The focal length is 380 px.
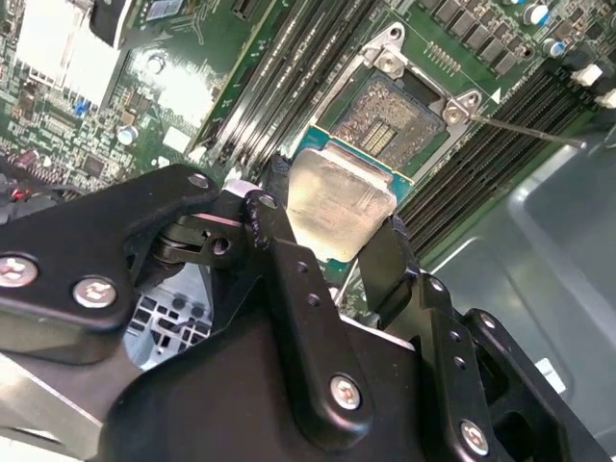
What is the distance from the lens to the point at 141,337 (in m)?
0.274

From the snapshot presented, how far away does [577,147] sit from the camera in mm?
215

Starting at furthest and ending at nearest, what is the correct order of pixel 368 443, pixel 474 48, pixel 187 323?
pixel 187 323 → pixel 474 48 → pixel 368 443

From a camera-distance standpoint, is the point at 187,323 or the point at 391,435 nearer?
the point at 391,435

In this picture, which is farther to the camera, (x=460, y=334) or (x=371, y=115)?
(x=371, y=115)

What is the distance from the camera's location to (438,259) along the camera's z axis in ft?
0.862

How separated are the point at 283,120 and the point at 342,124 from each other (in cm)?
3.3

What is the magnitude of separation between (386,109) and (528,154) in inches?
3.54

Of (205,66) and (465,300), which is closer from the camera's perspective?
(205,66)

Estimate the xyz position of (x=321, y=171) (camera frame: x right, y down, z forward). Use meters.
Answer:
(0.006, -0.021, 0.137)

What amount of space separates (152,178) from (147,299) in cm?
23.3

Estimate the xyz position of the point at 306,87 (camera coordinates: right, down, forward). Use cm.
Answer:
(0.0, -7.6, 20.3)

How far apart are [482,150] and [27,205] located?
0.302 meters

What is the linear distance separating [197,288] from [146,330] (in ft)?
0.160

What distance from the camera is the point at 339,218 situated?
14.8 cm

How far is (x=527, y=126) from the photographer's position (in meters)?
0.212

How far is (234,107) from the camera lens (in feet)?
0.678

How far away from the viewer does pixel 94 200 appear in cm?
7.8

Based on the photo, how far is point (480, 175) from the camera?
22.8cm

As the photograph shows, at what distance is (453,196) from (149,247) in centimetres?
19.8

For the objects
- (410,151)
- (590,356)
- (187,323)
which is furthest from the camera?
(187,323)

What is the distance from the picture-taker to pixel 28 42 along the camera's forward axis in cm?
18.7

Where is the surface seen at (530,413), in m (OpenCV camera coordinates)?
(0.053, 0.043, 0.089)
